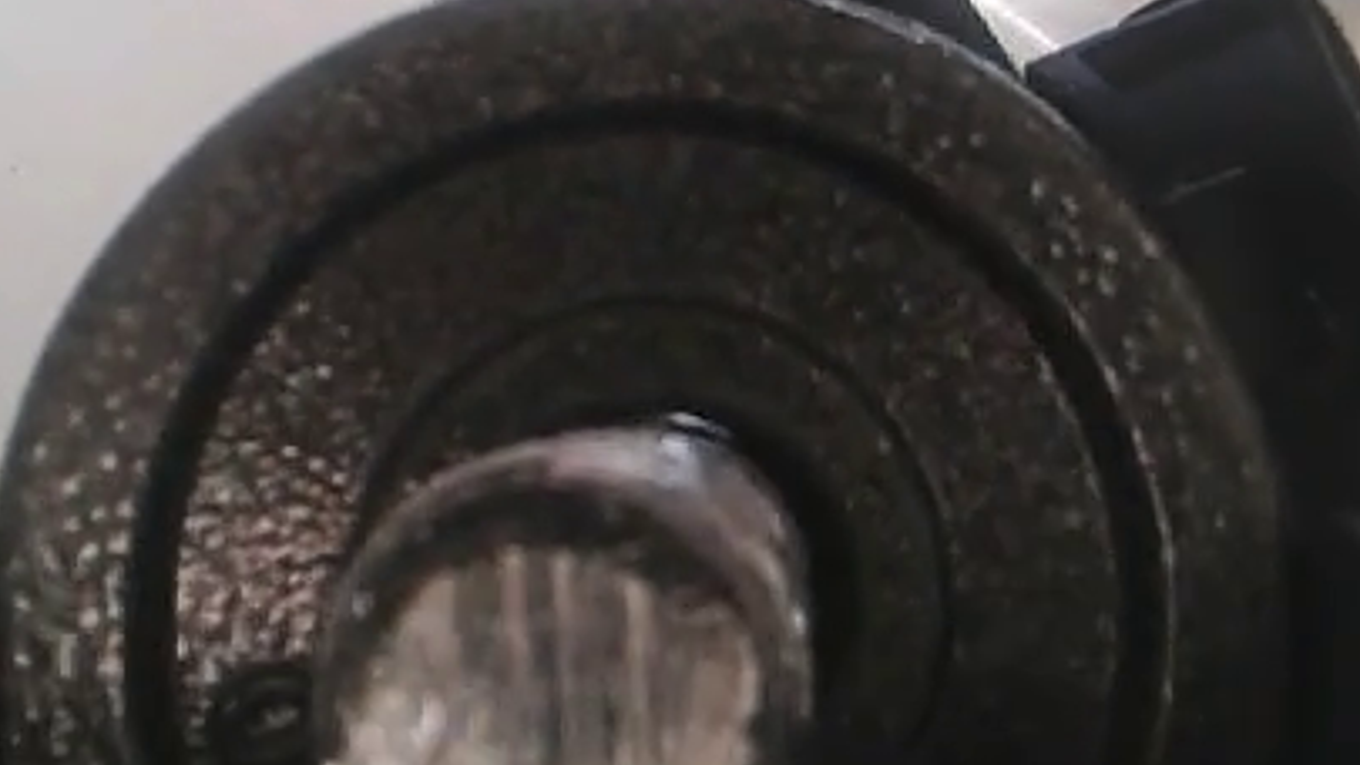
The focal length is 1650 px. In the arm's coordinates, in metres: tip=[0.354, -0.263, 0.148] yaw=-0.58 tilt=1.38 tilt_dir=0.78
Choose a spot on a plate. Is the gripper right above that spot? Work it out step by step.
Plate: at (669, 226)
Where the gripper would land: (652, 624)
Gap right in the image ≈ -0.018 m
Gap up in the image ≈ 0.012 m
Image right, in the arm's axes = (cos(yaw), sin(yaw)) = (cos(-0.58), sin(-0.58)) = (0.836, -0.548)
Image up, in the arm's axes = (-sin(yaw), cos(yaw)) = (0.548, 0.836)
Move = gap right × image right + gap up × image up = -0.018 × (0.836, -0.548) + 0.012 × (0.548, 0.836) = (-0.008, 0.020) m
Goal = tip + move = (0.354, -0.263) + (-0.008, 0.020) = (0.346, -0.243) m
Length of the move = √((-0.008)² + 0.020²) = 0.022 m
Lined up (within 0.02 m)? 0.022 ≥ 0.02, so no
